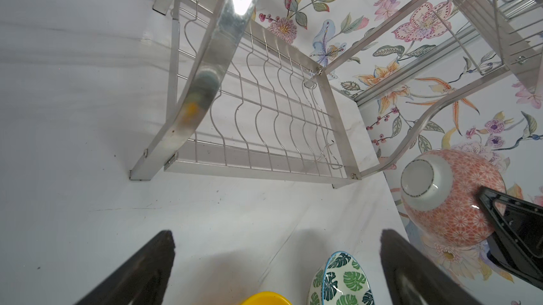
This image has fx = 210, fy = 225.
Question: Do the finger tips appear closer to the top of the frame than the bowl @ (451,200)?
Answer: No.

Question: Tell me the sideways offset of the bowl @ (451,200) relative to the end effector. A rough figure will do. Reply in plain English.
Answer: To be in line with the bowl @ (451,200), the fingertips should slide 8 inches to the right.

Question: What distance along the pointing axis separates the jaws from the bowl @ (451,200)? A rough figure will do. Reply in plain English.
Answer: In the pointing direction, the distance still to close between the jaws and the bowl @ (451,200) is 4 inches.

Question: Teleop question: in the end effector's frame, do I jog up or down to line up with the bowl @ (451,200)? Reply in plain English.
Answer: To aim directly at the bowl @ (451,200), the end effector must shift, in its own frame, down.

